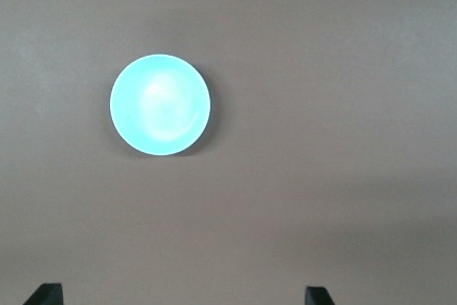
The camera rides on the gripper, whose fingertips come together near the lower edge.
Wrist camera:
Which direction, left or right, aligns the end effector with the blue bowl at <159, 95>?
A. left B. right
A
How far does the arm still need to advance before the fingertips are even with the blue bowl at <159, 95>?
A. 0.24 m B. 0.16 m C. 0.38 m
C
